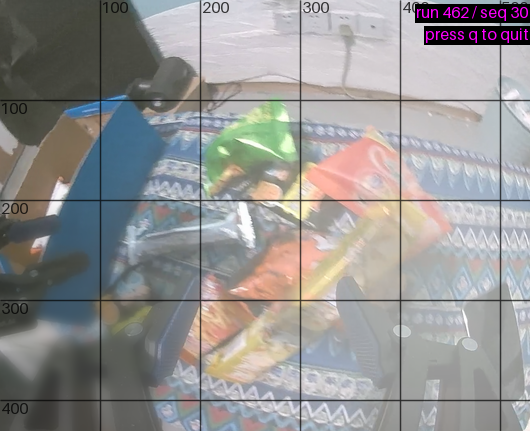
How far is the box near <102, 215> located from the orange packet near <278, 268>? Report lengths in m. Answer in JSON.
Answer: {"estimate_m": 0.238}
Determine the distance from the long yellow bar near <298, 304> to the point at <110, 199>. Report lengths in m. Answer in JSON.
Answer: {"estimate_m": 0.269}
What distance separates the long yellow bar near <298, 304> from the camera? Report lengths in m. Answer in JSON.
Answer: {"estimate_m": 0.170}
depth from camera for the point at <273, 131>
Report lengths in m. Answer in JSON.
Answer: {"estimate_m": 0.243}
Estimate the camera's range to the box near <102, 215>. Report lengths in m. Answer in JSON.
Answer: {"estimate_m": 0.279}
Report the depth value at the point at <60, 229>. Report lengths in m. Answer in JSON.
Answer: {"estimate_m": 0.218}
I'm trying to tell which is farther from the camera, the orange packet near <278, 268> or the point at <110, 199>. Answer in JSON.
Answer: {"estimate": "point at <110, 199>"}
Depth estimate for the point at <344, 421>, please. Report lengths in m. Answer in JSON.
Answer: {"estimate_m": 0.175}
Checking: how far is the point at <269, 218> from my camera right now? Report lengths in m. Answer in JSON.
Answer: {"estimate_m": 0.291}
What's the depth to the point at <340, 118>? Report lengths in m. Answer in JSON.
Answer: {"estimate_m": 0.779}
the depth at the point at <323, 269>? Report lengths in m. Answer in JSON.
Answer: {"estimate_m": 0.175}
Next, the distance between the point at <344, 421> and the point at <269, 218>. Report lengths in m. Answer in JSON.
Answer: {"estimate_m": 0.239}
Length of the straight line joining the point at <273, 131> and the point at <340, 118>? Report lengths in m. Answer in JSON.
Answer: {"estimate_m": 0.636}
